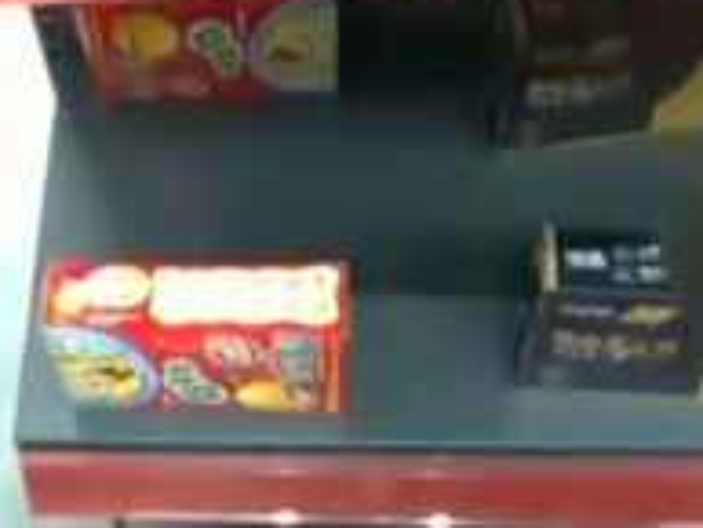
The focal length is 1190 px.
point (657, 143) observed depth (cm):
77
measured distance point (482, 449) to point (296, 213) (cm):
19
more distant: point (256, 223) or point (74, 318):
point (256, 223)
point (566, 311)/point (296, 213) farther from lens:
point (296, 213)
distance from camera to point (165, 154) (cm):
78
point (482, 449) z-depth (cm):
69
